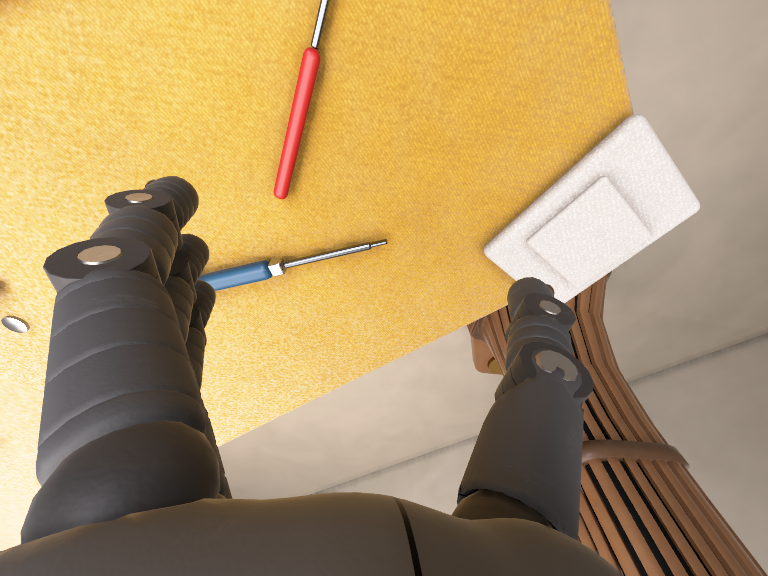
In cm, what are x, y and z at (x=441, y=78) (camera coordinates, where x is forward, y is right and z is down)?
(25.9, 4.9, -17.8)

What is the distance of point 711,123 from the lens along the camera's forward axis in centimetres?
95.0

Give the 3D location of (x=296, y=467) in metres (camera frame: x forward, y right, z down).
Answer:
(2.228, -0.638, 1.310)

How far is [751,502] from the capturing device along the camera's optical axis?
119.3 cm

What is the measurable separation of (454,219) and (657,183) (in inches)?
7.63

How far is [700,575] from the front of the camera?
47.0 centimetres

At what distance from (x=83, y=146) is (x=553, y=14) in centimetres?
42.2

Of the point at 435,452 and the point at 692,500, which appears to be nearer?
the point at 692,500

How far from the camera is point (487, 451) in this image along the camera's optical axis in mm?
70

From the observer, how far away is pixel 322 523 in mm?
32

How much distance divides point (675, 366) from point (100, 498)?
227.8 cm

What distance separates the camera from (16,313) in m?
0.400

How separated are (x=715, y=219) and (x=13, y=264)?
185.9 cm

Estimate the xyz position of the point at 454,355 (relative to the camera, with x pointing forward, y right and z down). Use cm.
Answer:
(155.3, 35.8, 34.3)

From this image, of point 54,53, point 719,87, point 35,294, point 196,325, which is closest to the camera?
point 196,325

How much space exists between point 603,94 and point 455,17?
14.6 centimetres

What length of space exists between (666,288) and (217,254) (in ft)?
5.642

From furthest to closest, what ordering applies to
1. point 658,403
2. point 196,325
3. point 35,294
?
point 658,403
point 35,294
point 196,325

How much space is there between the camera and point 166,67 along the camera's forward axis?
252 millimetres

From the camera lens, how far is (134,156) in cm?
29.1

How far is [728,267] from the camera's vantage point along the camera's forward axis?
49.86 inches

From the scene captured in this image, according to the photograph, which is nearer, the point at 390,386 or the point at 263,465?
the point at 390,386

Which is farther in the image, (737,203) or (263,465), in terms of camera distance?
(263,465)
